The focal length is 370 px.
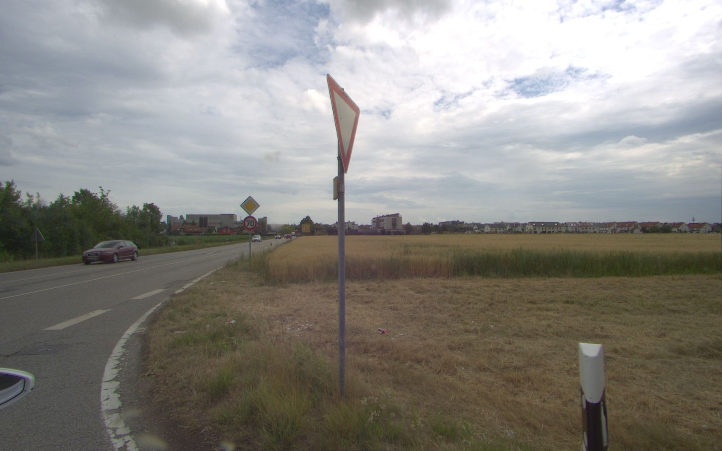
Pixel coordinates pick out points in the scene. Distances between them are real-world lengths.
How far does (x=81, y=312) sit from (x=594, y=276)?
15961mm

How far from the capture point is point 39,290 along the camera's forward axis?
1084 centimetres

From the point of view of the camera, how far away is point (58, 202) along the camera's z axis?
115 feet

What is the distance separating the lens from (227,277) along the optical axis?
1272 centimetres

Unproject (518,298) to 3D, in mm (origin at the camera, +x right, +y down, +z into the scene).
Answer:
(3952, 1602, 9272)

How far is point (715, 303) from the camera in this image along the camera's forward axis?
9067mm

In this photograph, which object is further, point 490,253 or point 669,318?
point 490,253

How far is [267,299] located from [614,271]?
1390cm

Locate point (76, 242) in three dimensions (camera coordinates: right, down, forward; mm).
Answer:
(-27121, 884, 35178)

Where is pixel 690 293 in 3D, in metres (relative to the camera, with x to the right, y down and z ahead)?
(9.02, 1.61, 10.12)

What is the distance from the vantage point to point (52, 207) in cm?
3449

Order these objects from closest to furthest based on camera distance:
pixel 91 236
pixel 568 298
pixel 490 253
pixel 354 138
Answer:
pixel 354 138 < pixel 568 298 < pixel 490 253 < pixel 91 236

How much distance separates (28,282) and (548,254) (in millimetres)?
19322

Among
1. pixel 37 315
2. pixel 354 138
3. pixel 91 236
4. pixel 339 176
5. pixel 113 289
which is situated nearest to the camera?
pixel 339 176

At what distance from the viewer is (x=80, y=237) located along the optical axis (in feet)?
116

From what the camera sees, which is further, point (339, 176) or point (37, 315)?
point (37, 315)

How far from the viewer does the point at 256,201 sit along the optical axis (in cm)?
1589

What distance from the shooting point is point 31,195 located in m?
36.3

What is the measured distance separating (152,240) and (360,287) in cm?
5138

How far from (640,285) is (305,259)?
11.3m

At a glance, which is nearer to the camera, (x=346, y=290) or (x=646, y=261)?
(x=346, y=290)

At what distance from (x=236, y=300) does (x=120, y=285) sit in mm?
5403

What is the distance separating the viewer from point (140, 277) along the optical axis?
1378cm
